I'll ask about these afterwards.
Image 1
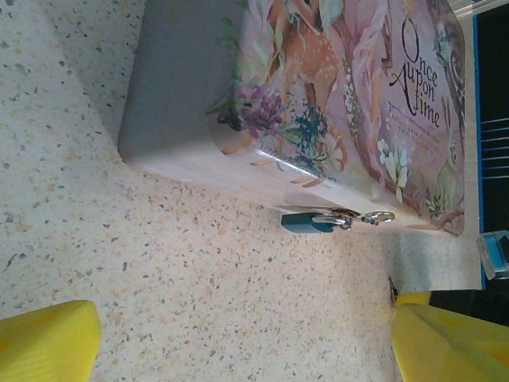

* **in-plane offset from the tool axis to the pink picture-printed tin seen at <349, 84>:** Right 5 cm / up 4 cm.
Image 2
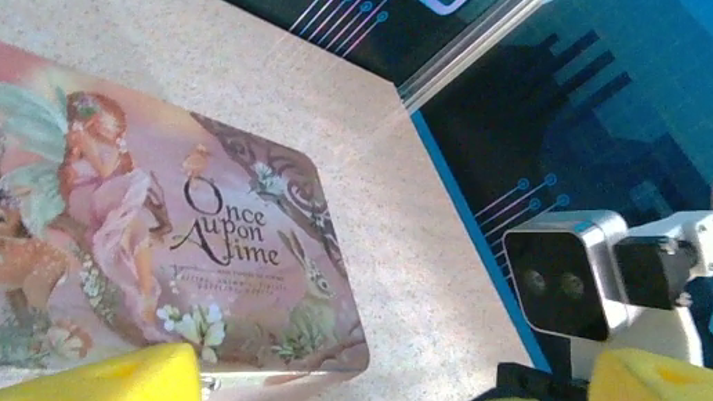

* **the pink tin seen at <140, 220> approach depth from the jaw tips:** 17 cm.
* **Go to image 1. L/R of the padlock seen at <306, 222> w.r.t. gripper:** Right.
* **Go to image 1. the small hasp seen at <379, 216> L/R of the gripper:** Right.
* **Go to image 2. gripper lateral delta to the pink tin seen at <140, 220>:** Left 13 cm.
